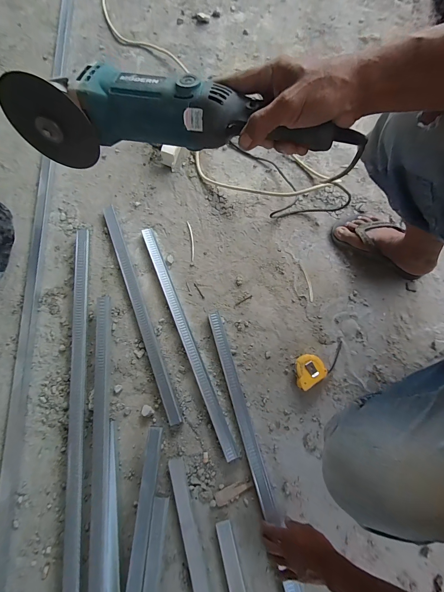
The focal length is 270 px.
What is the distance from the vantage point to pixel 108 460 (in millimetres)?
620

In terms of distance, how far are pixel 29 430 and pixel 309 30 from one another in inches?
55.88

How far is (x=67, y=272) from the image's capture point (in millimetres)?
732

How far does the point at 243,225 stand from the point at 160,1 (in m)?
0.905

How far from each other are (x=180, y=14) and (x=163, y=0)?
0.322 feet

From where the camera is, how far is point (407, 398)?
0.305 metres

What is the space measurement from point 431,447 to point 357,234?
52.5 cm

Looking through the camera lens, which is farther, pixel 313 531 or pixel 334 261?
pixel 334 261

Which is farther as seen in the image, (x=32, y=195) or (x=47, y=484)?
(x=32, y=195)

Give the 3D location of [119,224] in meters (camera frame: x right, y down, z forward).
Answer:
(-0.286, -0.200, 0.757)

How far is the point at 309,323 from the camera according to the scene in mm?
672

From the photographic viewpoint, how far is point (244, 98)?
0.287 metres

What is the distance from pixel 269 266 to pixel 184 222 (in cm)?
26.4

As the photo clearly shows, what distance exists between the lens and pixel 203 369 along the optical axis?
2.130 ft

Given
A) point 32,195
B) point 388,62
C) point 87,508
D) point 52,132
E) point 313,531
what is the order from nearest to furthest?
point 388,62, point 52,132, point 313,531, point 87,508, point 32,195

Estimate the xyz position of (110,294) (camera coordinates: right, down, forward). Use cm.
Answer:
(-29.1, -0.4, 70.7)

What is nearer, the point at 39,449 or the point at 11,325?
the point at 39,449

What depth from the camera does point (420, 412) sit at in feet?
0.940

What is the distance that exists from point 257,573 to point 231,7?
5.248 ft

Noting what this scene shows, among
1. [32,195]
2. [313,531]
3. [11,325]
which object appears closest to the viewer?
[313,531]

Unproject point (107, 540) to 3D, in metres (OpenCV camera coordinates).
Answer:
(-0.244, 0.519, 0.577)

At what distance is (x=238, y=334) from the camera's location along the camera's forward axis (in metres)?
0.676

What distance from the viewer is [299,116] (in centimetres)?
25.6
